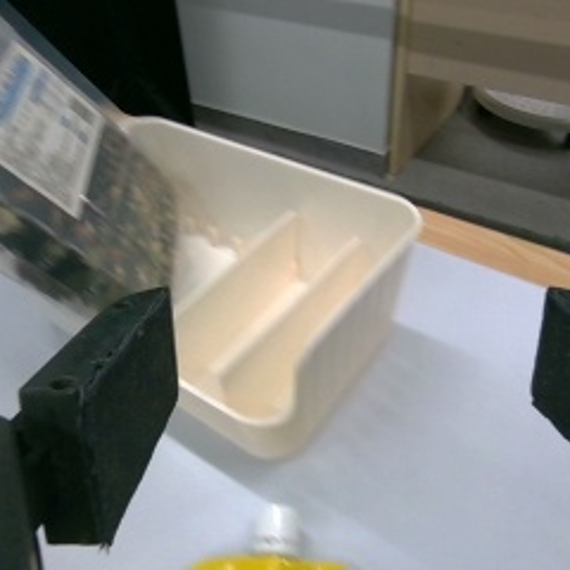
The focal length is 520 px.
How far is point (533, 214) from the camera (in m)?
1.434
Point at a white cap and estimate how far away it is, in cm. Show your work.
Position in the image: (276, 528)
Opposite edges: (257, 526), (297, 532)
Apparent size = √((297 - 257)² + (532 - 526)²) = 40 px
Physical size ≈ 1.8 cm
Distance from the camera = focal length · physical size / apparent size = 520 · 1.8 / 40 = 23.4 cm
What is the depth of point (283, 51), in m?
1.508
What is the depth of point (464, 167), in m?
1.628
